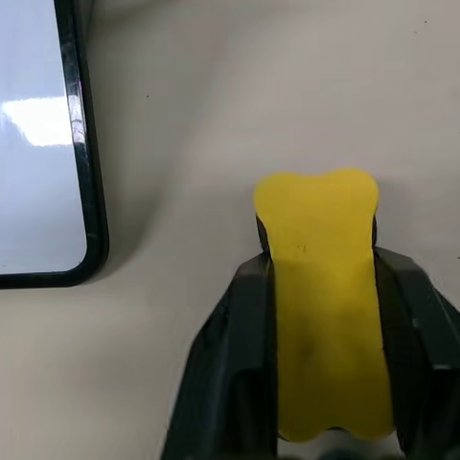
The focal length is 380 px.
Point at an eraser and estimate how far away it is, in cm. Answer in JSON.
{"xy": [318, 205], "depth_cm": 9.6}
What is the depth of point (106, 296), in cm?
10.5
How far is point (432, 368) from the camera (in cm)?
6.2
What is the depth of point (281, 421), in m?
0.078
